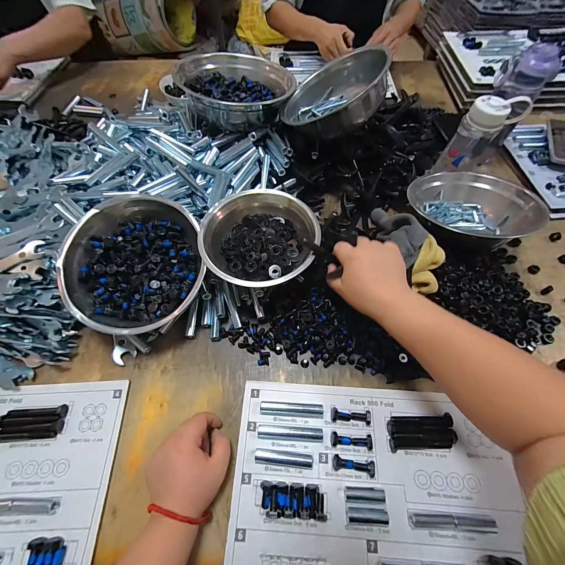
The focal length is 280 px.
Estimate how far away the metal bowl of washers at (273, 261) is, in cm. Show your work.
Edges: (197, 239), (321, 239)
Actual size ≈ 19.9 cm
Size in pixels = 321 − 197 = 124 px
Distance from the camera = focal length × actual size ÷ size in pixels = 280 × 19.9 ÷ 124 = 44.9 cm
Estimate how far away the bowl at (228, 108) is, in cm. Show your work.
Edges: (174, 70), (295, 90)
Actual size ≈ 26.8 cm
Size in pixels = √((295 − 174)² + (90 − 70)²) = 123 px
Distance from the camera = focal length × actual size ÷ size in pixels = 280 × 26.8 ÷ 123 = 61.0 cm
